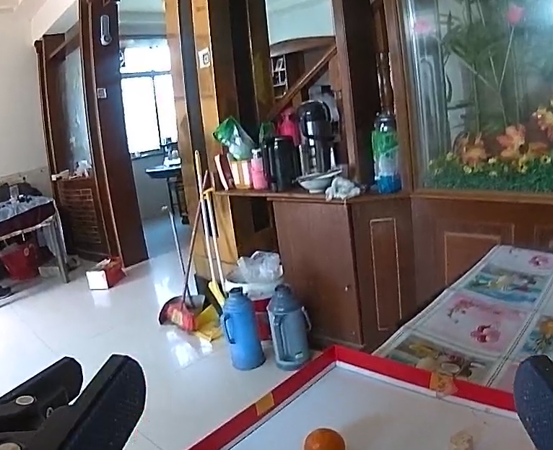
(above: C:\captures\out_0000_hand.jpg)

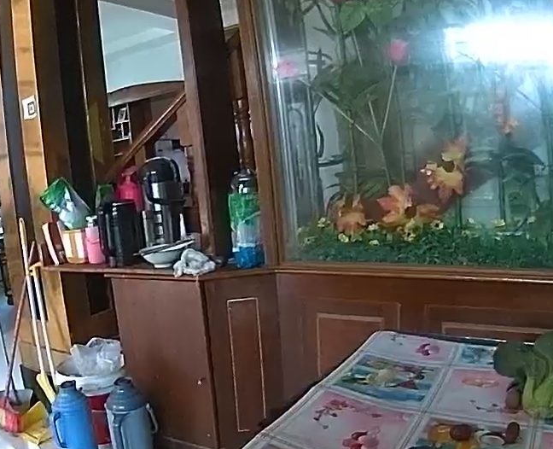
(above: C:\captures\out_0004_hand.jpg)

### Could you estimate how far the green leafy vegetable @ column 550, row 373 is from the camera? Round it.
~0.6 meters

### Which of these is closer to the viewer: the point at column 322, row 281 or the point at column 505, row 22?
The point at column 505, row 22

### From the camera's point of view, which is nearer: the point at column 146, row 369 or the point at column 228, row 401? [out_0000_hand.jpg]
The point at column 228, row 401

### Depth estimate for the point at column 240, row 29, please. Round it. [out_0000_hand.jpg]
~2.3 meters

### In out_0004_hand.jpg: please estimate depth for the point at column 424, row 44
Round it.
~1.5 meters

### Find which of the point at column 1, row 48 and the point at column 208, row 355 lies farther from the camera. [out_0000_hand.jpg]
The point at column 1, row 48

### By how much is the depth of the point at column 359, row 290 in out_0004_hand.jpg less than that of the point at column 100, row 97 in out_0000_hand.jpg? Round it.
1.9 meters

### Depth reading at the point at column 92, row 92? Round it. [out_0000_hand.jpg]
~3.5 meters

